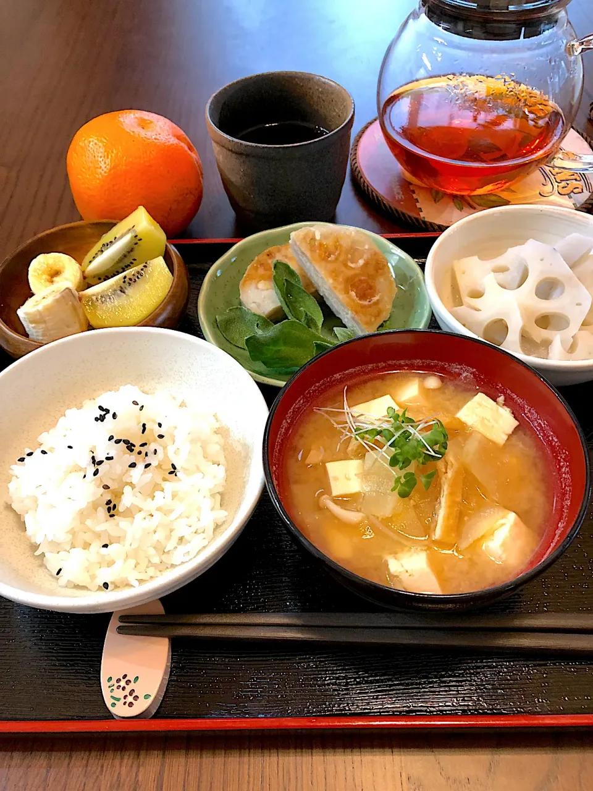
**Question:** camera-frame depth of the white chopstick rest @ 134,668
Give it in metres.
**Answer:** Approximately 0.299 m.

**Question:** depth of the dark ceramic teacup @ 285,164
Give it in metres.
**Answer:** Approximately 0.410 m.

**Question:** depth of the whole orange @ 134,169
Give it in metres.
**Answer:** Approximately 0.424 m.

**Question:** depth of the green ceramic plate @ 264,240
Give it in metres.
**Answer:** Approximately 0.433 m.

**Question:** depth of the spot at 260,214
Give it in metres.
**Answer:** Approximately 0.446 m.

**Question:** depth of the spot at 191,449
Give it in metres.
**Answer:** Approximately 0.341 m.

